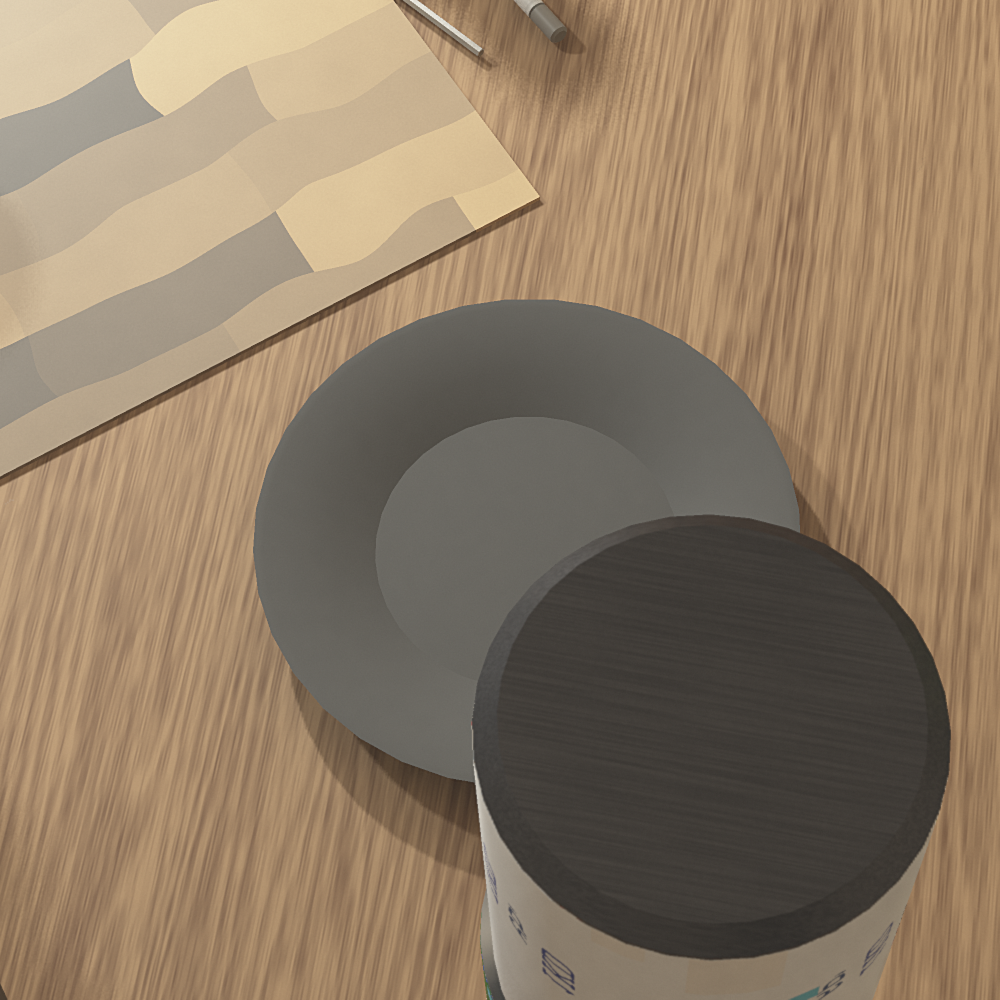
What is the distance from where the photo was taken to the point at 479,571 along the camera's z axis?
75.6 centimetres

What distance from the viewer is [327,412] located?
0.771 metres

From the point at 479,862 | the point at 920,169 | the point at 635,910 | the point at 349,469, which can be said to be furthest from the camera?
the point at 920,169

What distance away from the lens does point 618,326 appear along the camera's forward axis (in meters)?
0.781

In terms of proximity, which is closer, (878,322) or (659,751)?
(659,751)

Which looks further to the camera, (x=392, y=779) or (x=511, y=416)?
(x=511, y=416)

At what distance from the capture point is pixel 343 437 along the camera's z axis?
0.769m

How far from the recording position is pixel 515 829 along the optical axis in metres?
0.374

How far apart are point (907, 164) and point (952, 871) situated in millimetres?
247

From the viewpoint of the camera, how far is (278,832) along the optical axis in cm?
72.3

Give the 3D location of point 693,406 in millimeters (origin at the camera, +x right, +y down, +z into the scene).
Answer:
(60, -29, 770)

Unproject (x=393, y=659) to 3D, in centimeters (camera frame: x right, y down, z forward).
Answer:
(-3.2, 4.8, 73.8)

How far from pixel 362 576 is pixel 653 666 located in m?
0.376

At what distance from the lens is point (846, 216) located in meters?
0.817

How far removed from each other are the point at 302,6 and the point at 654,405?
0.672 ft

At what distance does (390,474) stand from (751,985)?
40.7 centimetres

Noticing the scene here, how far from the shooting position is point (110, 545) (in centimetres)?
76.8
